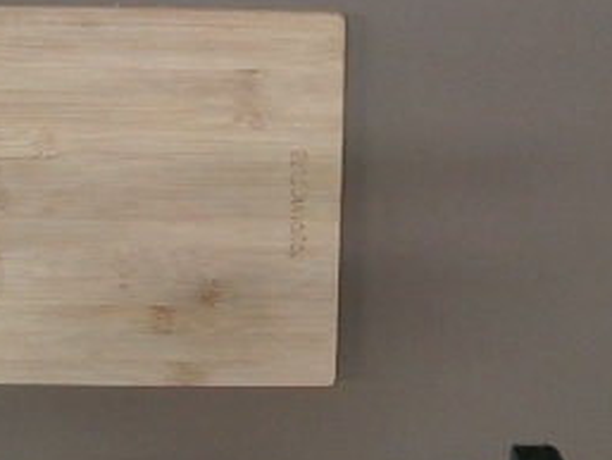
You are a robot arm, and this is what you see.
In terms of distance to the camera, between the spot at <194, 1> and the spot at <444, 451> the larger belongs to the spot at <444, 451>.
The estimated depth of the spot at <110, 301> from the camera is 58.6 centimetres.
In camera coordinates, the spot at <341, 170> has a depth of 56.8 centimetres.
